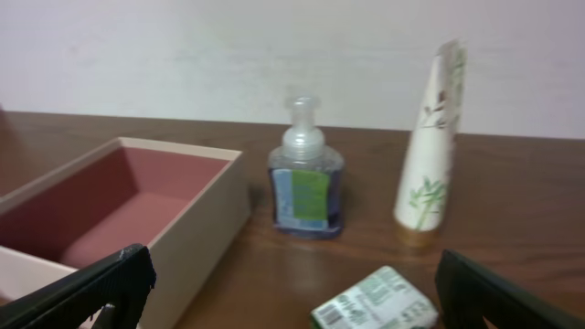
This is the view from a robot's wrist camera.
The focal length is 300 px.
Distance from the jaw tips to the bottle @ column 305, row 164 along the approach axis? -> Still 7.7 inches.
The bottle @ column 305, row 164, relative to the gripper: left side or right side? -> It's right for the bottle @ column 305, row 164.
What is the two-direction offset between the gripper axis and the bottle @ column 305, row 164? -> Go 0.6 inches to the right and 2.0 inches down.
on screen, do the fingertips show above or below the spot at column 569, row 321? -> In the picture, the fingertips are above the spot at column 569, row 321.
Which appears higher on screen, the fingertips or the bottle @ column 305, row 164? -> The bottle @ column 305, row 164 is higher in the shot.
